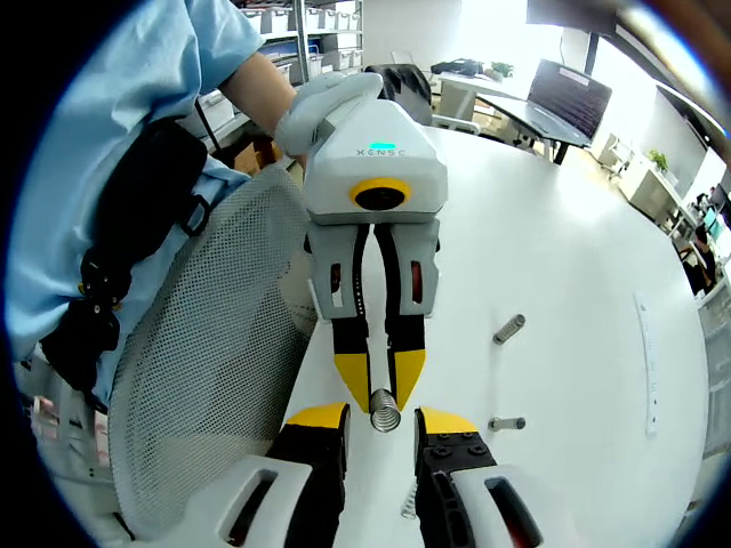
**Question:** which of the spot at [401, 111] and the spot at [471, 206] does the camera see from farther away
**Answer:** The spot at [471, 206]

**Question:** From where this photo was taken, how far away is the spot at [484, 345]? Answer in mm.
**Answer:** 261 mm

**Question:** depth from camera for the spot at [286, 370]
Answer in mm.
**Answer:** 294 mm

